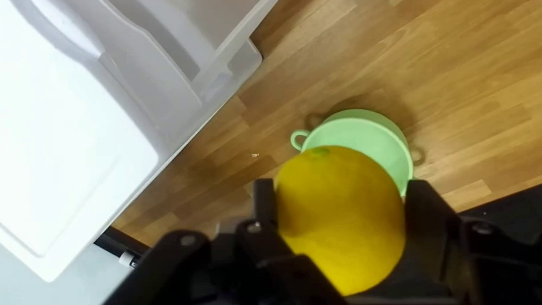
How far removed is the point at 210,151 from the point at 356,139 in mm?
261

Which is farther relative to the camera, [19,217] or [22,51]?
[19,217]

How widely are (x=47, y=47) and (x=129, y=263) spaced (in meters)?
0.373

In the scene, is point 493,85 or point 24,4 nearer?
point 24,4

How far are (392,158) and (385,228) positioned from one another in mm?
493

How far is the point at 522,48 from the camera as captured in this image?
20.06 inches

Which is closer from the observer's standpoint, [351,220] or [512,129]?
[351,220]

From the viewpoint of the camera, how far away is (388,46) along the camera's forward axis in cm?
55.9

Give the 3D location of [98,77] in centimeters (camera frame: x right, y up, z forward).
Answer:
(-13.9, 6.1, 34.4)

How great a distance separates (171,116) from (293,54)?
0.272 meters

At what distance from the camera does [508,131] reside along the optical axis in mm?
565

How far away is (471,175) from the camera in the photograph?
0.614 meters

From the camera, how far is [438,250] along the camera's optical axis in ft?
0.453

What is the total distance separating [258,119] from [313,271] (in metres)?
0.594

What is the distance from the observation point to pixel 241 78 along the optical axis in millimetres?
527

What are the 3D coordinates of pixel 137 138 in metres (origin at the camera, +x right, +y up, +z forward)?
(-0.112, 0.012, 0.359)

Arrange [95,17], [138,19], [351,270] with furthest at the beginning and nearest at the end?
1. [138,19]
2. [95,17]
3. [351,270]

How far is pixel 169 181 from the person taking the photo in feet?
2.724

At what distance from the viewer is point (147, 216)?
91.1 centimetres

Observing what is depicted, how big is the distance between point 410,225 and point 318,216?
3.6 centimetres

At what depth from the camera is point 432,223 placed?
142 millimetres

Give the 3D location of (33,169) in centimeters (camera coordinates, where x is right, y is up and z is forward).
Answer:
(-24.3, -1.7, 43.8)

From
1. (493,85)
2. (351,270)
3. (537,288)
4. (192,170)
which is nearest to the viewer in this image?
(537,288)
